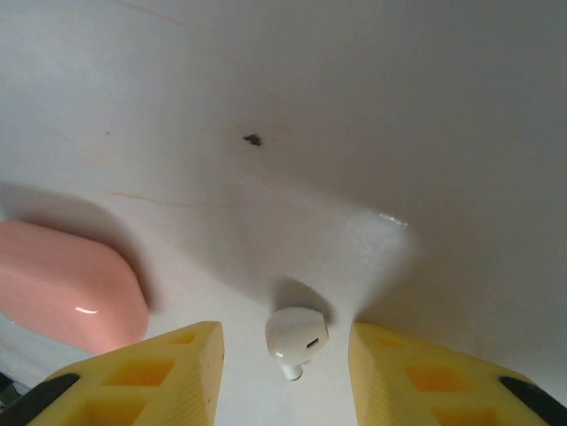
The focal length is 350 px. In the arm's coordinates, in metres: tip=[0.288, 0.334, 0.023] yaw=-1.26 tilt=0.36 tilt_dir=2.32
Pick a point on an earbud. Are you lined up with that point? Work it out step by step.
Earbud: at (296, 330)
Spot straight below the gripper: (286, 338)
Offset right in the picture ~ 0.003 m
Offset up in the picture ~ 0.007 m
Picture right, in the arm's axes = (cos(yaw), sin(yaw)) = (cos(-1.26), sin(-1.26)) = (0.306, -0.952)
Picture up, in the arm's axes = (-sin(yaw), cos(yaw)) = (0.952, 0.306)
Move = offset right * picture right + offset up * picture up = 0.003 * (0.306, -0.952) + 0.007 * (0.952, 0.306) = (0.008, -0.001) m
New position = tip + move = (0.288, 0.334) + (0.008, -0.001) = (0.296, 0.333) m
Distance to move = sqrt(0.008**2 + (-0.001)**2) = 0.008 m
Lined up (within 0.02 m)? 0.008 < 0.02, so yes
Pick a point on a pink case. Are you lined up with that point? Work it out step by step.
Pink case: at (69, 288)
Spot straight below the gripper: (286, 338)
Offset right in the picture ~ -0.061 m
Offset up in the picture ~ 0.008 m
Picture right, in the arm's axes = (cos(yaw), sin(yaw)) = (cos(-1.26), sin(-1.26)) = (0.306, -0.952)
Picture up, in the arm's axes = (-sin(yaw), cos(yaw)) = (0.952, 0.306)
Move = offset right * picture right + offset up * picture up = -0.061 * (0.306, -0.952) + 0.008 * (0.952, 0.306) = (-0.011, 0.061) m
New position = tip + move = (0.288, 0.334) + (-0.011, 0.061) = (0.277, 0.395) m
Distance to move = sqrt((-0.011)**2 + 0.061**2) = 0.062 m
Lined up (within 0.02 m)? 0.062 >= 0.02, so no
